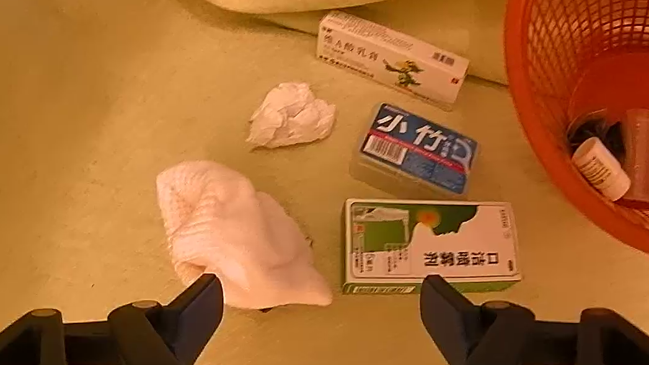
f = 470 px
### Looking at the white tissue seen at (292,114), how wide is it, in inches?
2 in

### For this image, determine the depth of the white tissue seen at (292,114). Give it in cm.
33 cm

